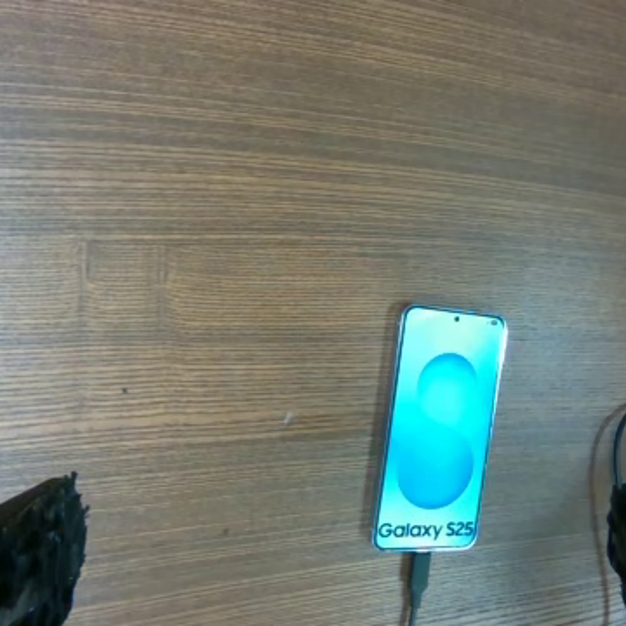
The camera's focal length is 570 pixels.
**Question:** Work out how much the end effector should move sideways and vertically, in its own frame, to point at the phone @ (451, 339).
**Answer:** The gripper should go 5.6 cm right and 8.9 cm down.

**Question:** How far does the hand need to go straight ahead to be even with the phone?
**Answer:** The phone is 22.4 cm ahead.

